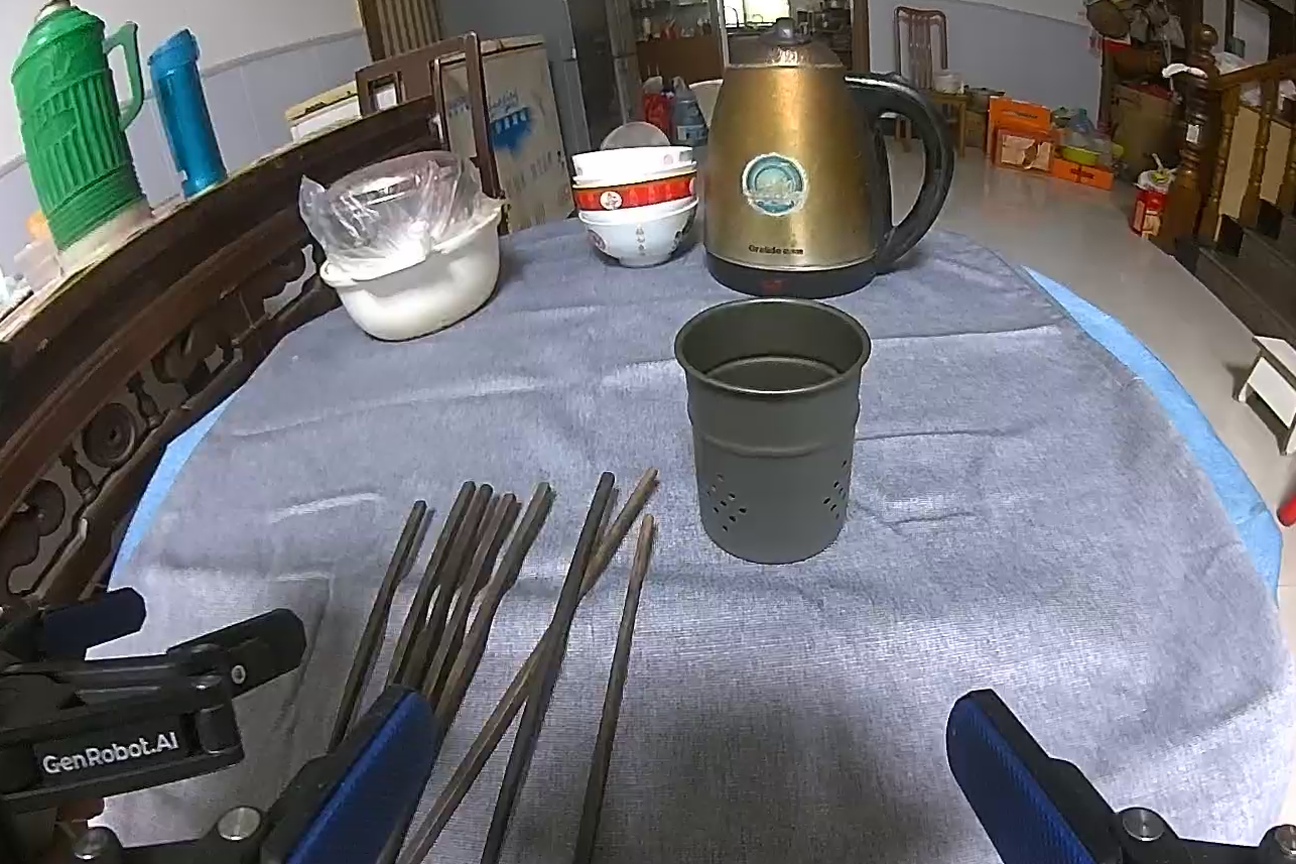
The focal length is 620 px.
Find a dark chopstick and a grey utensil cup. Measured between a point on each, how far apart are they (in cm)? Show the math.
Dark chopstick: at (571, 592), depth ≈ 28.8 cm
Grey utensil cup: at (773, 369), depth ≈ 29.0 cm
Difference in the image plane ≈ 14.3 cm
Depth difference = 29.0 - 28.8 = 0.2 cm
Total distance = √(difference in the image plane² + depth difference²) = √(14.3² + 0.2²) = 14.3 cm
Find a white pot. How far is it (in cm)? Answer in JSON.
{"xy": [436, 291], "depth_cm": 48.9}
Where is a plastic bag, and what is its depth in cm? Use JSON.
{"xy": [381, 219], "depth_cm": 43.3}
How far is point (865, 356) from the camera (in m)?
0.23
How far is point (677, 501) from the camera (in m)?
0.33
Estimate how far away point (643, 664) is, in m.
0.26
